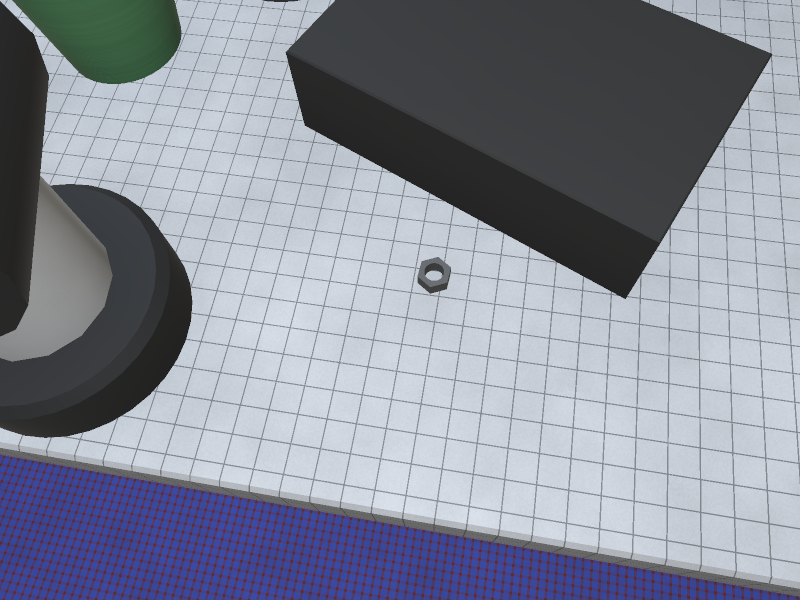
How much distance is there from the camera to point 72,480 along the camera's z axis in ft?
3.827

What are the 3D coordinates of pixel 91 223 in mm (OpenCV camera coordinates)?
(-123, -31, 269)

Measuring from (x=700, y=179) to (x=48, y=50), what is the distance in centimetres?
33.5

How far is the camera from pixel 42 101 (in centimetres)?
21.0

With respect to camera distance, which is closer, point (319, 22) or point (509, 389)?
point (509, 389)

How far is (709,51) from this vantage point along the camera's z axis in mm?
274

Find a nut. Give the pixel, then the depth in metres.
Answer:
[432, 266], 0.290 metres

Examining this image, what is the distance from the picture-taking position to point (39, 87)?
0.681 ft

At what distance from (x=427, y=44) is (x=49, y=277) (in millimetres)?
172

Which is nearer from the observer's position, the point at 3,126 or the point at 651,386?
the point at 3,126

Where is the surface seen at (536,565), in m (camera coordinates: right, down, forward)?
(0.218, 0.424, 1.078)

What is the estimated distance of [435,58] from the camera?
279mm

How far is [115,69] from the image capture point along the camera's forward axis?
334mm

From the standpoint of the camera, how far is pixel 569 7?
28.7cm

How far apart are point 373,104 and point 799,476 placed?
0.714 feet

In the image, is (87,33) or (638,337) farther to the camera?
(87,33)

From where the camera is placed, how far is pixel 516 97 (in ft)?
0.881
